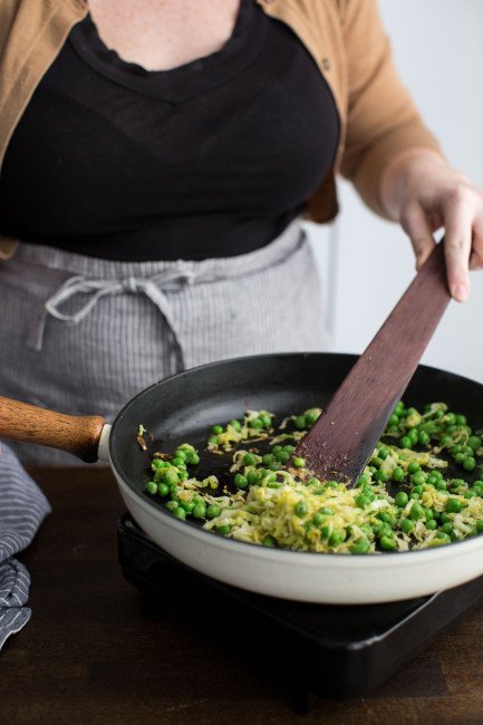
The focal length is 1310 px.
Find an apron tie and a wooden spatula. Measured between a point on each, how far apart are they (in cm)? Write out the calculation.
Apron tie: at (113, 288), depth ~ 145.3 cm
Wooden spatula: at (377, 380), depth ~ 117.8 cm
Offset across the image ~ 28.3 cm
Depth offset = 145.3 - 117.8 = 27.5 cm
Distance = sqrt(offset across the image**2 + depth offset**2) = sqrt(28.3**2 + 27.5**2) = 39.5 cm
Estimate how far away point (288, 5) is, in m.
1.466
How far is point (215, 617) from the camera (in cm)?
103.1
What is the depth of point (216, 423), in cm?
126.5
